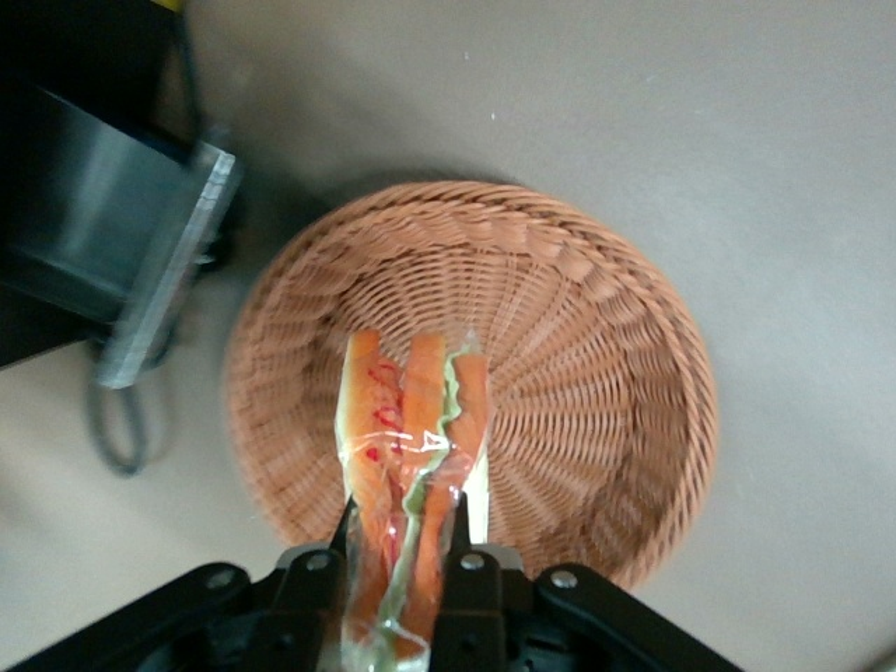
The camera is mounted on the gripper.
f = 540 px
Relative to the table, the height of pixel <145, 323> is 0.091 m.
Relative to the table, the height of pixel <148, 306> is 0.092 m.
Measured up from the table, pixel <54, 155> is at 0.085 m.
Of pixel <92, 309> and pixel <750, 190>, pixel <750, 190> is lower.
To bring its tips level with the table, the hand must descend 0.207 m.
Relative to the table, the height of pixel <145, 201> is 0.069 m.
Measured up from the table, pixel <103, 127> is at 0.080 m.
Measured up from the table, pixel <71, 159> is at 0.081 m.
